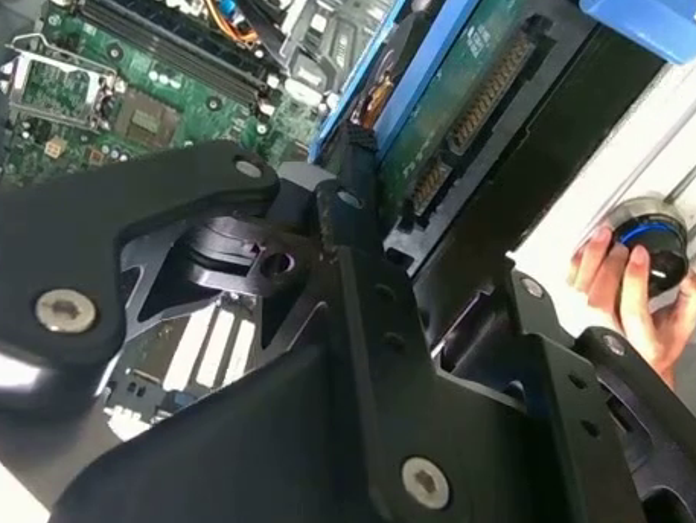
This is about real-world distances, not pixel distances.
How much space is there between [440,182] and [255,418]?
2.77 inches

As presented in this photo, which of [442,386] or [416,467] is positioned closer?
[416,467]

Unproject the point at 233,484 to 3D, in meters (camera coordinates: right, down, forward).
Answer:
(-0.011, 0.022, 0.063)

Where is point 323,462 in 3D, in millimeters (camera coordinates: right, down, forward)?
(-3, 22, 69)

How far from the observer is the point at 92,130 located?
1.472ft

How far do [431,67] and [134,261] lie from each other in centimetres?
8.0

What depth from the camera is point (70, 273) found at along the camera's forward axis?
0.233ft

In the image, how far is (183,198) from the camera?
0.092 meters

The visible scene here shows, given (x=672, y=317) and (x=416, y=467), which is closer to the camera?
(x=416, y=467)

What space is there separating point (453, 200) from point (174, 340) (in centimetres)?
39.7

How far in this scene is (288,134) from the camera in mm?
444

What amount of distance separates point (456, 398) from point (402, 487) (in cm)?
2.6

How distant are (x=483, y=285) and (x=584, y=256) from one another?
0.397 metres

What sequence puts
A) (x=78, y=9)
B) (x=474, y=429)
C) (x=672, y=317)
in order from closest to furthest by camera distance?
(x=474, y=429) → (x=78, y=9) → (x=672, y=317)

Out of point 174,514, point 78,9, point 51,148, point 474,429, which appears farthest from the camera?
point 51,148

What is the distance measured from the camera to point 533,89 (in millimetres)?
112

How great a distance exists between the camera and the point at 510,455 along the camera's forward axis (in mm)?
82

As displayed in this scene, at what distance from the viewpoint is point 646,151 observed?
0.457 metres

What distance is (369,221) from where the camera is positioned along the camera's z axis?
0.115 metres

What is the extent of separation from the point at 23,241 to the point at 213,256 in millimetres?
37

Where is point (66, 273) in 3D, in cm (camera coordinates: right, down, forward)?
(-3.3, 0.1, 7.1)

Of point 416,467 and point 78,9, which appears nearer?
point 416,467

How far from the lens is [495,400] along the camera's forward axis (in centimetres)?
9.0
